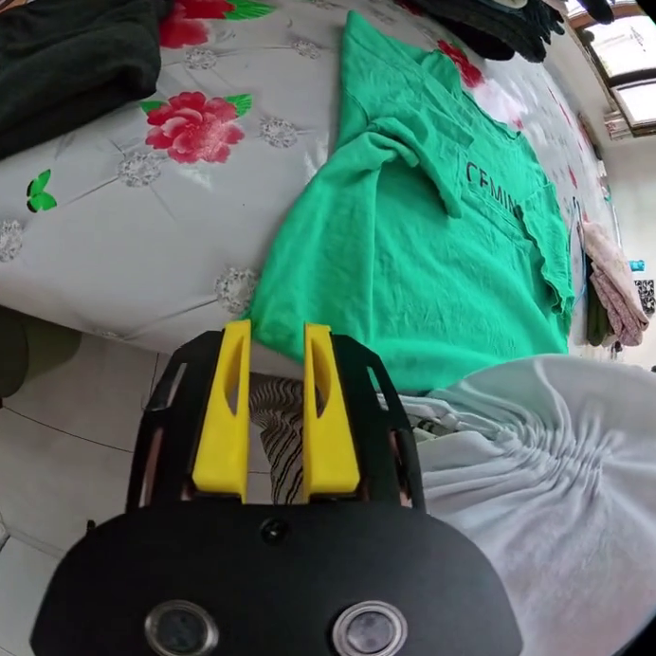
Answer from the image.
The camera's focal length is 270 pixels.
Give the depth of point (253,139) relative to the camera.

0.201 m

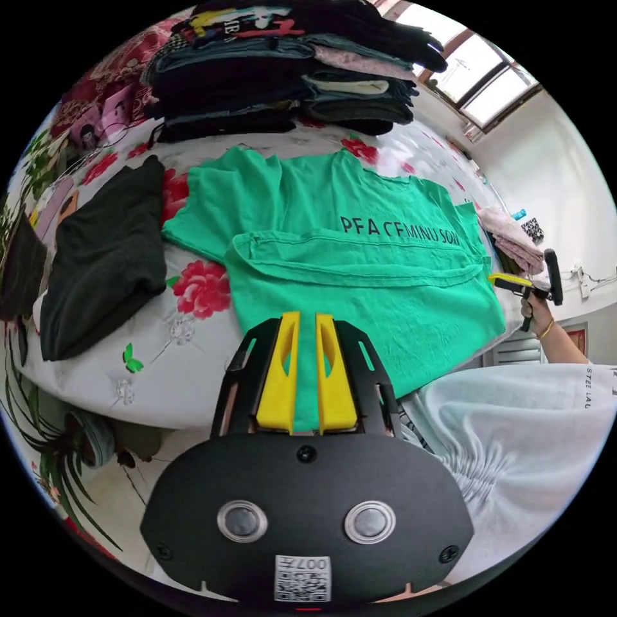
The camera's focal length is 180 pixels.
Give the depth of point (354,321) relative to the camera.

0.259 m

